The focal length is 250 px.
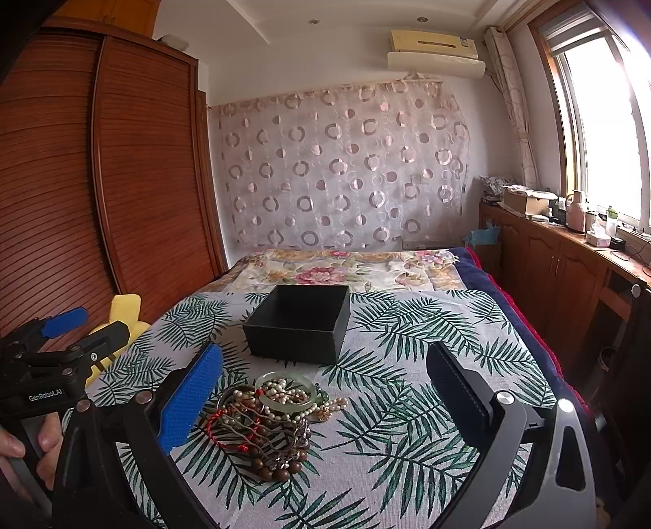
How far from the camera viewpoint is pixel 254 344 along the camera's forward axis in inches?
13.01

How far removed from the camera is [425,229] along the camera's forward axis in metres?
2.08

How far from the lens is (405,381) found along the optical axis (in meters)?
0.27

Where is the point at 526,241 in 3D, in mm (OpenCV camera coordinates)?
(1317, -213, 1230)

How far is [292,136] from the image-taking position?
195.6cm

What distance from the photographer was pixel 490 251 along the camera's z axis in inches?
62.24

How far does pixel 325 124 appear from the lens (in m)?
1.88

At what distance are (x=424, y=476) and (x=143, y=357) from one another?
0.45 meters

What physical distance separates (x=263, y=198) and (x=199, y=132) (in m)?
1.06

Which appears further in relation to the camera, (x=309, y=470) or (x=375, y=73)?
(x=375, y=73)

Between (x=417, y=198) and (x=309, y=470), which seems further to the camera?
(x=417, y=198)

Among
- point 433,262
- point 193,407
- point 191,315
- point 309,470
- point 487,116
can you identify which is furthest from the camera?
point 487,116

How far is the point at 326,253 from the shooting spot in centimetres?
161.0

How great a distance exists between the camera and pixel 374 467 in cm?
17.5

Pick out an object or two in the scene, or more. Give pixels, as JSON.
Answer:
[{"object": "black box", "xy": [299, 324]}]

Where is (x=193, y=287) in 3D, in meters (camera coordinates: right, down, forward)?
(-0.724, 0.071, 1.246)

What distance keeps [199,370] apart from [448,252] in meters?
1.55

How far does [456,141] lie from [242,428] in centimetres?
234.6
